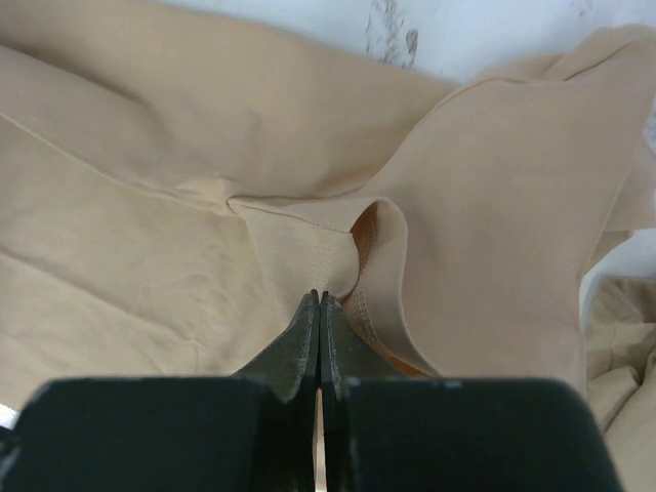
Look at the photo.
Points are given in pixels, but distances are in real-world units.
What's the straight distance from the spot at pixel x=49, y=268 over to the spot at pixel x=120, y=117?
=> Close to 0.143 m.
Give me the depth of the spot at pixel x=49, y=268.
=> About 0.320 m.
If you measured straight from the spot at pixel x=339, y=113 to the spot at pixel x=534, y=261 with a ruler, what would you get?
=> Around 0.144 m.
checking depth order, the spot at pixel x=290, y=381 or the spot at pixel x=339, y=113 nearer the camera?
=> The spot at pixel x=290, y=381, by the look of it.
